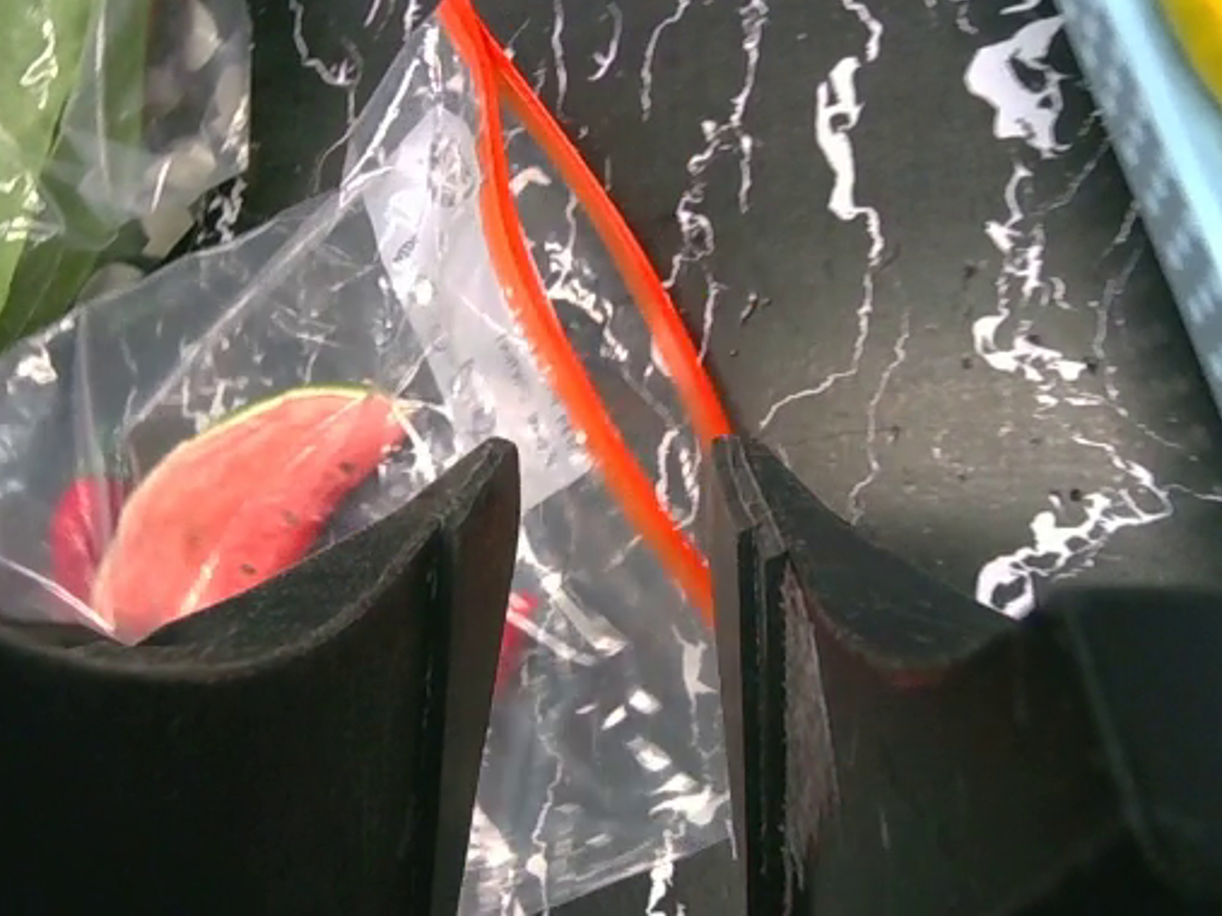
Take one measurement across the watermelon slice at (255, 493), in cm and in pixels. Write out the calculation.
Real size ≈ 13.1 cm
Opposite edges: (95, 584), (403, 410)
Apparent size = √((403 - 95)² + (584 - 410)²) = 354 px
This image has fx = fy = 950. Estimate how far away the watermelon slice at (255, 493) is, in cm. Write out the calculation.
Depth = focal length × real size / apparent size = 950 × 13.1 / 354 = 35.2 cm
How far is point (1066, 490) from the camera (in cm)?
25.8
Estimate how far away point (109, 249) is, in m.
0.34
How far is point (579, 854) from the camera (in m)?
0.28
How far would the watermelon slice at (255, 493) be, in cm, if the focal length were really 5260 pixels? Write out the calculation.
Depth = focal length × real size / apparent size = 5260 × 13.1 / 354 = 194.6 cm
